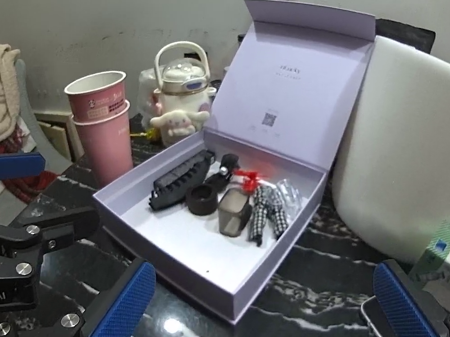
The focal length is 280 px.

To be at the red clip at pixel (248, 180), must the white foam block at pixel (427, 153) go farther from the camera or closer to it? Farther
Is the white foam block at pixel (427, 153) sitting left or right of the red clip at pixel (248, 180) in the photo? Right
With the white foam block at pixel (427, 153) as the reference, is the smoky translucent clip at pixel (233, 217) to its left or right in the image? Left
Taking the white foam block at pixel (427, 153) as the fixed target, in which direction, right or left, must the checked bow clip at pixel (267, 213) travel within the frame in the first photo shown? Right
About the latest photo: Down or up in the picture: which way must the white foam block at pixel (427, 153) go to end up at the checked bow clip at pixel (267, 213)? Down
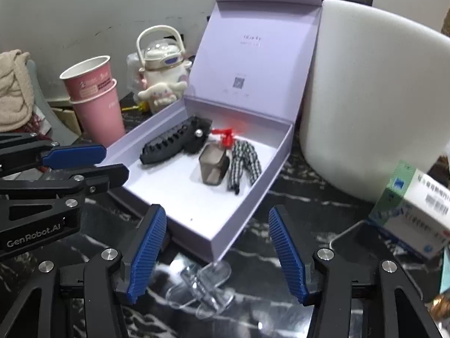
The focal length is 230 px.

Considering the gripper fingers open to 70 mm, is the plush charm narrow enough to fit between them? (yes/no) Yes
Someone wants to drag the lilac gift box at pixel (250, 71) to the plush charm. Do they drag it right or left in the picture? Left
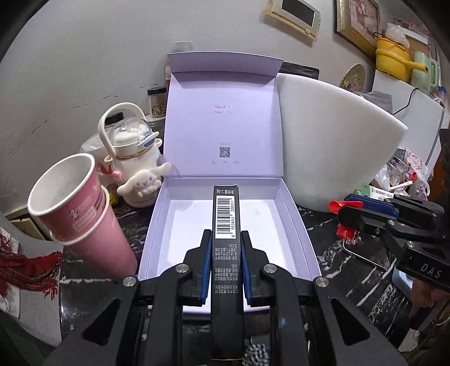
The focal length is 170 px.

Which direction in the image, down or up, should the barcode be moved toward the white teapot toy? Up
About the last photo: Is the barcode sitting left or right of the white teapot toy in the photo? Right
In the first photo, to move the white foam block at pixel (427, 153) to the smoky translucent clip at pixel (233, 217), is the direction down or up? Down
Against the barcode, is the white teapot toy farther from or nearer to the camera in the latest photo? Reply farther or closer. Farther
